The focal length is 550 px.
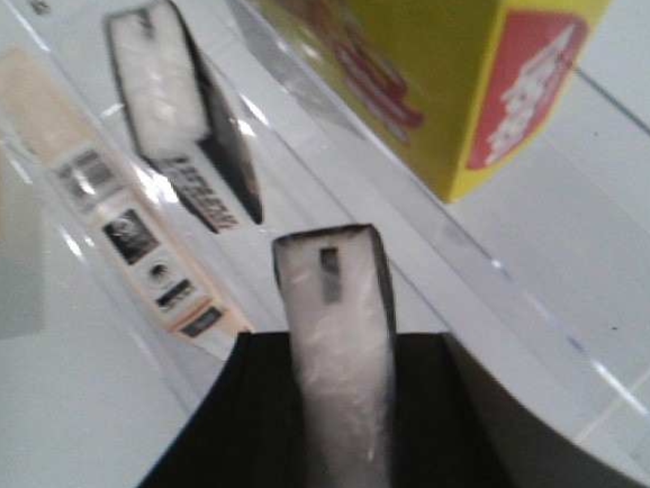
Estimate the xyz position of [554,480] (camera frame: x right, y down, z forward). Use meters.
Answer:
(0.029, 0.030, 0.071)

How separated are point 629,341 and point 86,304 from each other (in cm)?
29.1

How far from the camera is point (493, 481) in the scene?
0.075 metres

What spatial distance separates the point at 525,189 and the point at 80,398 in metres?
0.268

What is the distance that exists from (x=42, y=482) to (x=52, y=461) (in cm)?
1.1

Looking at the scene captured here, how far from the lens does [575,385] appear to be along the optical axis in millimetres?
282

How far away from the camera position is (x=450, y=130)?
0.417 ft

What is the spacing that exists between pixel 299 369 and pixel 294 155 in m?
0.245

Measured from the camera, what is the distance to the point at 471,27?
0.093 meters

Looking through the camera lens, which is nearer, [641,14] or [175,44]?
[175,44]

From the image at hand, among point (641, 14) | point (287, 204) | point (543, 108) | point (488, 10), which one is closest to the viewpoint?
point (488, 10)

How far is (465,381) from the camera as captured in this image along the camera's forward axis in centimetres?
9.4

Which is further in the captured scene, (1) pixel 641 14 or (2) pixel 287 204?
(1) pixel 641 14

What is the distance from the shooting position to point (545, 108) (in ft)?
0.481

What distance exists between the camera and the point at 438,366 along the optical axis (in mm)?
103

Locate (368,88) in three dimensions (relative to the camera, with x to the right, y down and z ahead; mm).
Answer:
(12, -42, 147)

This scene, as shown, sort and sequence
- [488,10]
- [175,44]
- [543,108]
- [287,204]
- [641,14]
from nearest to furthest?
1. [488,10]
2. [543,108]
3. [175,44]
4. [287,204]
5. [641,14]

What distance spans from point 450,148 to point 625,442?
21.6 cm

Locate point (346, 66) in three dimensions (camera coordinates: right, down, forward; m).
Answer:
(0.006, -0.048, 0.149)

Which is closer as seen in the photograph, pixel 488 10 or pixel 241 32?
pixel 488 10

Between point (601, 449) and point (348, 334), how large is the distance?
0.233 m

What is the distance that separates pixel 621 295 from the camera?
294mm

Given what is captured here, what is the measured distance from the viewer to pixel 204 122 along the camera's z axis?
17.2cm
